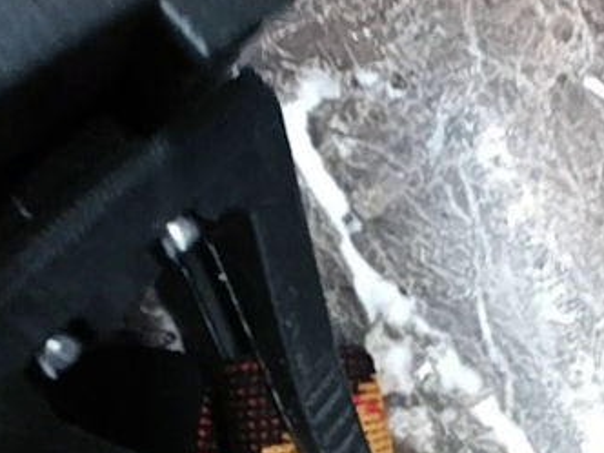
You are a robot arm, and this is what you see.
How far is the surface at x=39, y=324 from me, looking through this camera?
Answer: 6.5 cm
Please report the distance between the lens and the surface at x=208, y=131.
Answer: 8.0 cm
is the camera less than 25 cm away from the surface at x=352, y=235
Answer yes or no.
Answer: yes
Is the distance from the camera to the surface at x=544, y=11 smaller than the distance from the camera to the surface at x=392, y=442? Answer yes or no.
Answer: no
